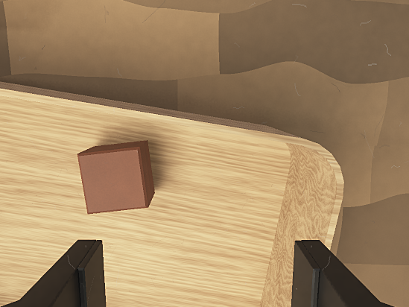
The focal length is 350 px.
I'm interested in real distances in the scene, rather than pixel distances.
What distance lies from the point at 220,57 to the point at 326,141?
0.314 ft

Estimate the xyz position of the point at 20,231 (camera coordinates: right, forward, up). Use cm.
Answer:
(-13.7, 25.7, -5.8)

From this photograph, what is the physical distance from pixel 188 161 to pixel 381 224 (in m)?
0.15

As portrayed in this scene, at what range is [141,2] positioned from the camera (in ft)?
0.78

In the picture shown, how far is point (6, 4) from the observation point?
0.24 m

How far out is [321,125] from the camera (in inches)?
9.99

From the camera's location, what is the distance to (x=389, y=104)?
0.25 metres

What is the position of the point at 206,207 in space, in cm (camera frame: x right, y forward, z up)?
(0.1, 25.7, -3.9)

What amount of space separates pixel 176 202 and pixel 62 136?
9.3cm

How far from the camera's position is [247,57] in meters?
0.25

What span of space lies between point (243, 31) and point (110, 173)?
130 millimetres

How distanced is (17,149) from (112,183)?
0.09m

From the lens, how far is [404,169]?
10.24 inches

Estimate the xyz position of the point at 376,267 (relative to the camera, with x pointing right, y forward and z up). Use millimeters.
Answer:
(130, 271, -86)

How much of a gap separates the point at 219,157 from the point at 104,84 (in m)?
0.10

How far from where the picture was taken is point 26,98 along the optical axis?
0.16 m

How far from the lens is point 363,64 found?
24.8cm

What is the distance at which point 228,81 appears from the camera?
24.8cm
